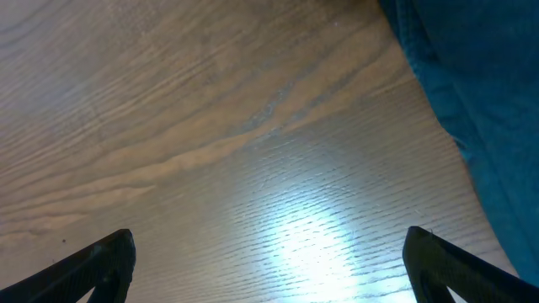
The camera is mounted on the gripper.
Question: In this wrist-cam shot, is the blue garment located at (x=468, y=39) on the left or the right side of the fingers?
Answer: right

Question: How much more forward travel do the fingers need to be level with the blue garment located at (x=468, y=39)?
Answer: 0.114 m

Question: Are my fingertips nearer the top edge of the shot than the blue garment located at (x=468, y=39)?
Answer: no

